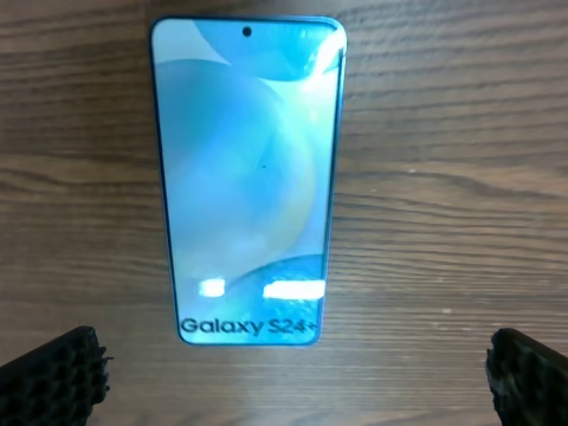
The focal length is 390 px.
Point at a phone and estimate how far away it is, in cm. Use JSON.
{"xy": [250, 70], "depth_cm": 15.1}
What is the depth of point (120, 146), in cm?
17.0
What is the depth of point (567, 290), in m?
0.214
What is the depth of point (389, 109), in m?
0.169
